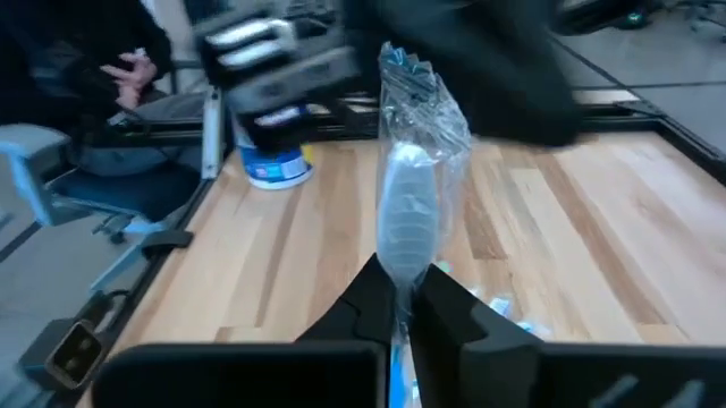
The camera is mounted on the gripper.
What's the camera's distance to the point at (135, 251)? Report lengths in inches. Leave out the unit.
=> 61.1
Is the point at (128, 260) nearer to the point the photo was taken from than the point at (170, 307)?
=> No
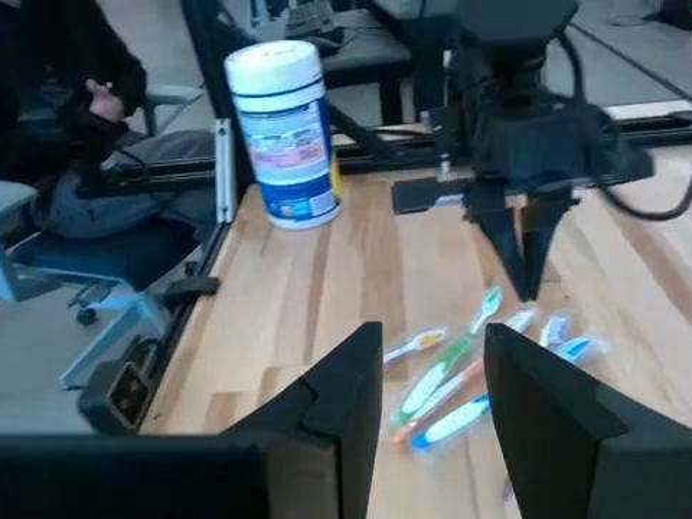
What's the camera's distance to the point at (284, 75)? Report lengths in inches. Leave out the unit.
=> 20.6
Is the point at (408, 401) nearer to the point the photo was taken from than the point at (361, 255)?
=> Yes
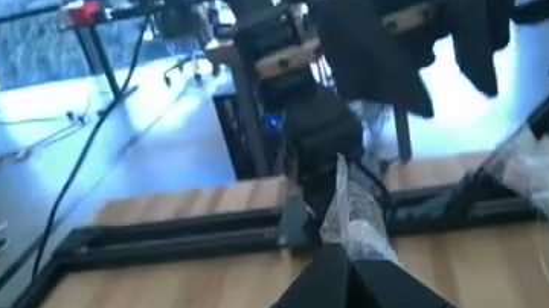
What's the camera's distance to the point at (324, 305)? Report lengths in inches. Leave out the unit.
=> 2.8
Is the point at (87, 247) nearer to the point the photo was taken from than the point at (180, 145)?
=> Yes
